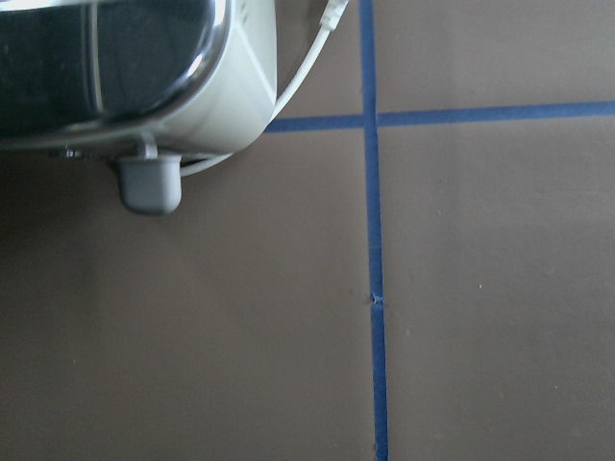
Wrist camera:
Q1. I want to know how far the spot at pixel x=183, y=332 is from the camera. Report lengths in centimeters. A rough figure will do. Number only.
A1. 35

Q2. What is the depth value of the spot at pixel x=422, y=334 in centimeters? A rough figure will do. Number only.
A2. 34

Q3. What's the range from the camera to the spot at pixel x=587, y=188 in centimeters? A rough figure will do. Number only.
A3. 32

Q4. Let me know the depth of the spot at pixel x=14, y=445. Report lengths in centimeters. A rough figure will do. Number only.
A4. 36

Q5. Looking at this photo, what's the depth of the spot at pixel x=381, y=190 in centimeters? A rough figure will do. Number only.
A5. 33

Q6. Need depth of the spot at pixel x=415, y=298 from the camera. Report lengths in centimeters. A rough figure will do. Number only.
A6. 34

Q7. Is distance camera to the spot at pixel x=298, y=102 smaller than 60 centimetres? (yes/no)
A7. Yes.

